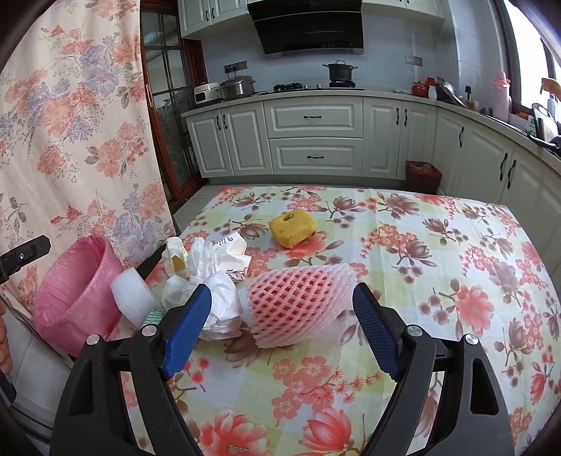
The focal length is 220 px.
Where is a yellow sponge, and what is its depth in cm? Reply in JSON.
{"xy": [295, 225], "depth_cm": 34.0}
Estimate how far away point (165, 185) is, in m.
1.892
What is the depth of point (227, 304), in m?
0.199
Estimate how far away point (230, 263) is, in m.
0.288
